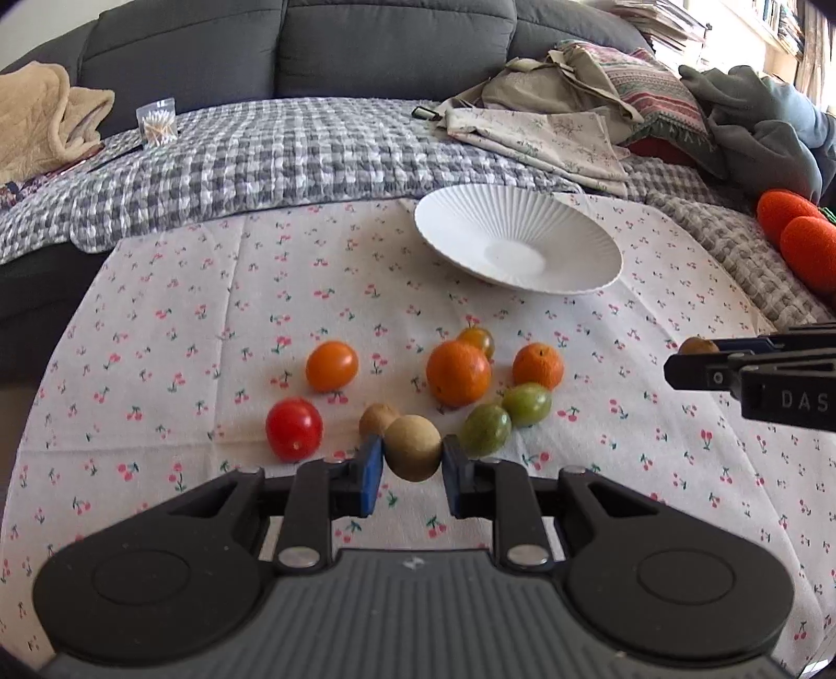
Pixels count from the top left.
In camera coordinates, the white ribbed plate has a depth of 41 centimetres.
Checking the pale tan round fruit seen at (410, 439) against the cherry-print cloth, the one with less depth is the pale tan round fruit.
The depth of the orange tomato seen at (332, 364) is 25 centimetres.
